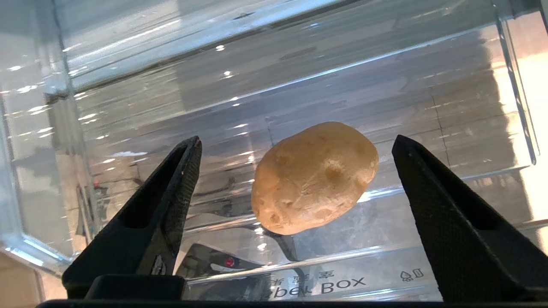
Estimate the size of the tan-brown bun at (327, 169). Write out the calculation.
True size ≈ 8.0 cm
Edges: (252, 207), (374, 146)
Size in pixels = √((374 − 252)² + (207 − 146)²) = 136 px
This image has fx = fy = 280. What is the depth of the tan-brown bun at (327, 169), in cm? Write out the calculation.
Distance from the camera = focal length × true size / size in pixels = 280 × 8.0 / 136 = 16.5 cm
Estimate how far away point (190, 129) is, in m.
0.246
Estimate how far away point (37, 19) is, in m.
0.259
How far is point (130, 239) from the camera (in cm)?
7.0
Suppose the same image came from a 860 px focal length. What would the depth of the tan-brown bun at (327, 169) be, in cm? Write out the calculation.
Distance from the camera = focal length × true size / size in pixels = 860 × 8.0 / 136 = 50.6 cm
